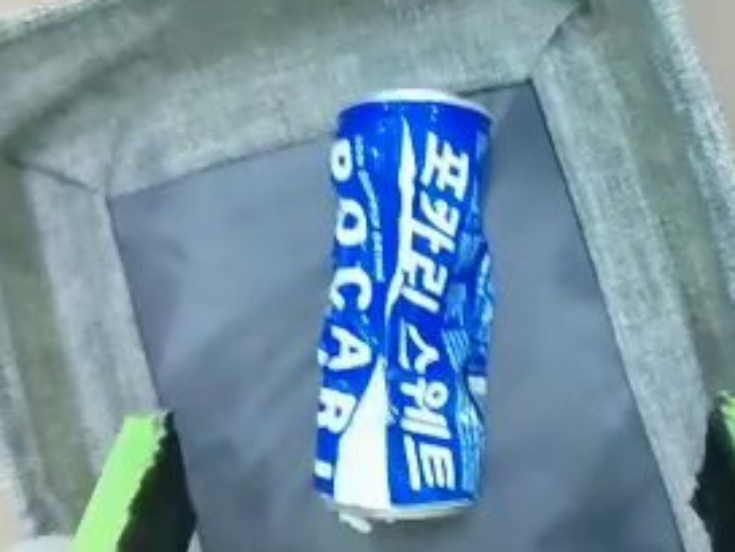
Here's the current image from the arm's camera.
The camera sees the spot at pixel (x=327, y=416) at a depth of 0.296 m.
Measured from the camera, the spot at pixel (x=669, y=410) is 0.326 m away.
Relative to the camera, the spot at pixel (x=553, y=65) sits at a depth of 0.334 m.
Relative to the camera, the spot at pixel (x=100, y=289) sits at a depth of 0.335 m.
The spot at pixel (x=558, y=44) has a depth from the camera of 0.333 m.
Seen from the camera, the spot at pixel (x=609, y=521) lies at a depth of 0.324 m.
